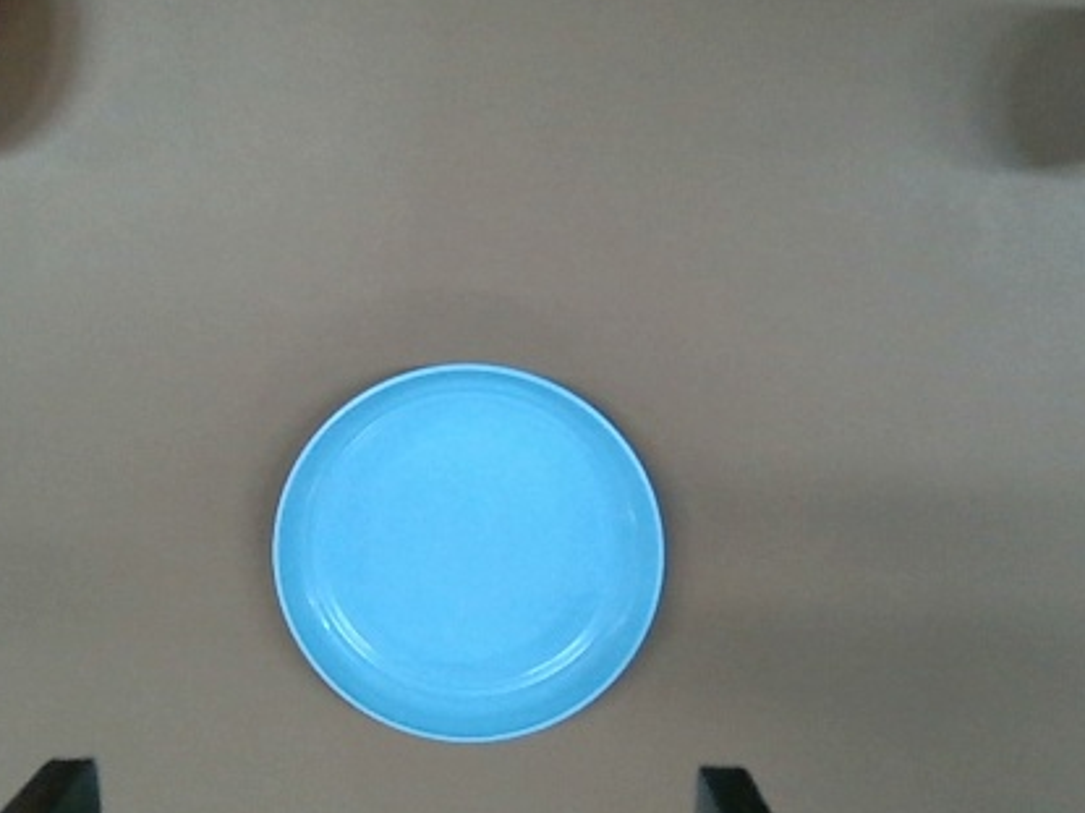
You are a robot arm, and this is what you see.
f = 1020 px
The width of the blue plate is 19.8 cm.
